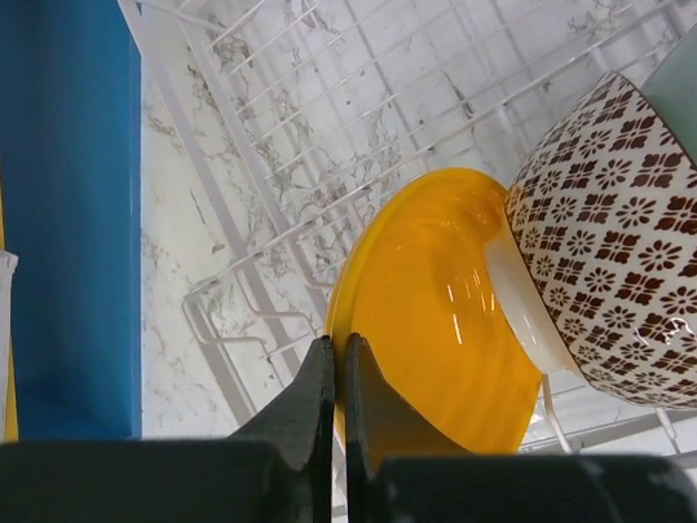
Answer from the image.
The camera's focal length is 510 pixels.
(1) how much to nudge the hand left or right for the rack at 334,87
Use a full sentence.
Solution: The off-center distance of the rack at 334,87 from the gripper centerline is 0.3 inches left.
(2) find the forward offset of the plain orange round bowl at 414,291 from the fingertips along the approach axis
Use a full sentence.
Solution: Looking down the gripper's axis, the fingertips are behind the plain orange round bowl at 414,291 by 1.4 inches.
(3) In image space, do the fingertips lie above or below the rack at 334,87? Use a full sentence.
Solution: In the camera image, the fingertips are below the rack at 334,87.
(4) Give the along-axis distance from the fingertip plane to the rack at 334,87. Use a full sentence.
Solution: Only counting the approach direction, the rack at 334,87 is forward of the fingertip plane by 10.8 inches.
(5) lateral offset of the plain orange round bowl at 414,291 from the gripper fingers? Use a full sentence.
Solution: The side offset from the fingertips to the plain orange round bowl at 414,291 works out to 1.0 inches right.
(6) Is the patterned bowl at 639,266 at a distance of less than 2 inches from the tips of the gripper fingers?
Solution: no
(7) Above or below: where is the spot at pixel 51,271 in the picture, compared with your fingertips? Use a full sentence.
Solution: In the picture, the spot at pixel 51,271 is above the fingertips.
